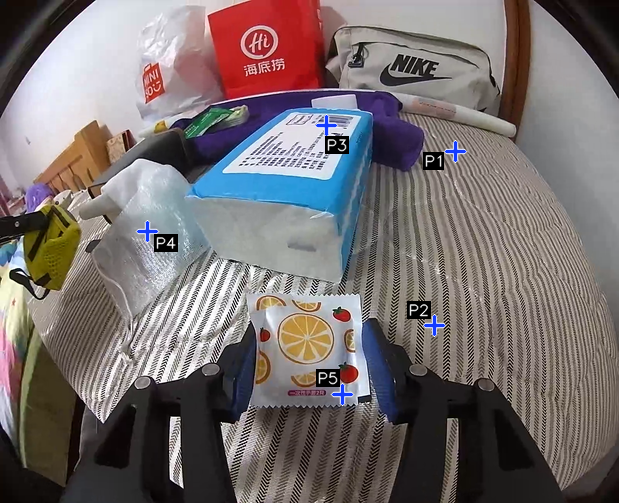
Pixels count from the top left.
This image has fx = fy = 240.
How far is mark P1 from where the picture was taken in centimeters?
25 cm.
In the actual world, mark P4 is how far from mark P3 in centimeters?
15 cm.
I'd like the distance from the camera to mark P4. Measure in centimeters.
14 cm.
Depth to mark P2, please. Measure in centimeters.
12 cm.
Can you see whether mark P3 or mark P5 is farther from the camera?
Mark P3.
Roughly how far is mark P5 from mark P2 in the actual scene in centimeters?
6 cm.
